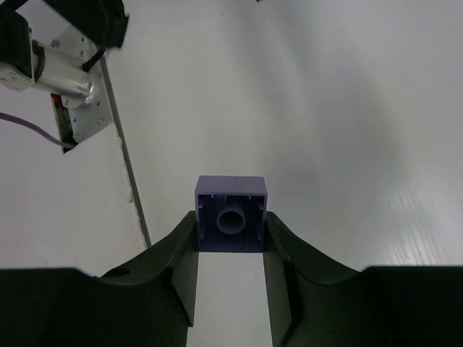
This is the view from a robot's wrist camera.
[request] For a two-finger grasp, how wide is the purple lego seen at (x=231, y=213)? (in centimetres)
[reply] 3
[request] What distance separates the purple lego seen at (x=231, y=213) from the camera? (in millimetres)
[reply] 131
